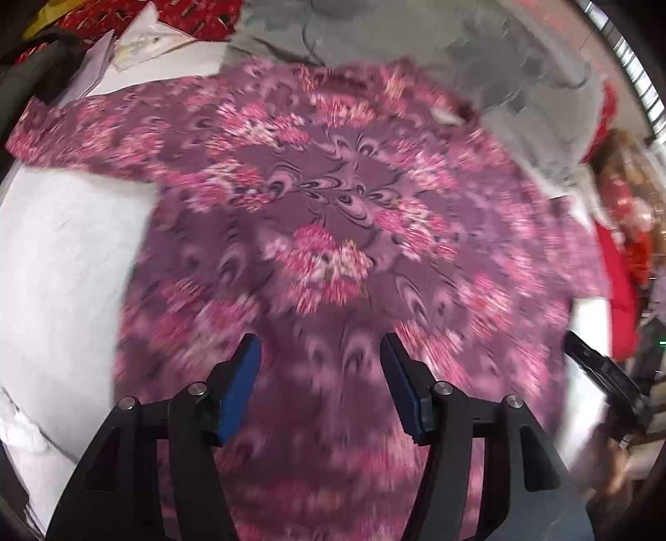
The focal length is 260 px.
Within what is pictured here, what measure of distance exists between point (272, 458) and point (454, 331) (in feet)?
0.471

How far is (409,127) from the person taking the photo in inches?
8.83

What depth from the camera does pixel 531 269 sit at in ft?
0.666

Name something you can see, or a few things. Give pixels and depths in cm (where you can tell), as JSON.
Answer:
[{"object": "purple floral garment", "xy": [333, 232], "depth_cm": 16.7}, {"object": "white quilted bed cover", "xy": [62, 258]}]

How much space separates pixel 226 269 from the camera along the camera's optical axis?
0.482 feet

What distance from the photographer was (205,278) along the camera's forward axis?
0.468 feet

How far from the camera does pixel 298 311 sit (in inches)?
5.81

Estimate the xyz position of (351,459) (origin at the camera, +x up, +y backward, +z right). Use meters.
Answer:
(-0.110, -0.123, 0.016)

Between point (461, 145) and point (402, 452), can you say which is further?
point (461, 145)

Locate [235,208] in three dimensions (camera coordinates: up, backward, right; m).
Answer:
(0.043, -0.159, -0.059)

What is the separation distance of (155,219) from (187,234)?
0.029 m

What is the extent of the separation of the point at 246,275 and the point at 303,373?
6.6cm

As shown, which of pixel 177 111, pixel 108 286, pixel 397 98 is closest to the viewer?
pixel 108 286

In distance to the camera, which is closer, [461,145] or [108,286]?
[108,286]

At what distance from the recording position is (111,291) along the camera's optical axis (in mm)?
124

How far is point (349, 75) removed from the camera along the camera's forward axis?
208 millimetres

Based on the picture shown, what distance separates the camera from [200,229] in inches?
5.84

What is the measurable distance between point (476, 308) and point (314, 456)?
0.502ft
